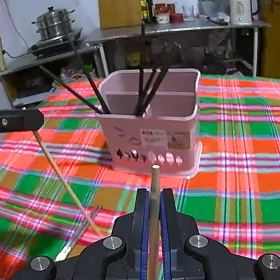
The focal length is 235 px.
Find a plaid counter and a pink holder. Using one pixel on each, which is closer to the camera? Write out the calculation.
Plaid counter: at (267, 205), depth: about 28.8 cm
Pink holder: at (153, 129), depth: about 32.2 cm
Compare the depths: 28.8 < 32.2
Closer to the camera: plaid counter
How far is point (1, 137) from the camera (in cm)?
136.3
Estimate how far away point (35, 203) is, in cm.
35.0
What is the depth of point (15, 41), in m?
1.477
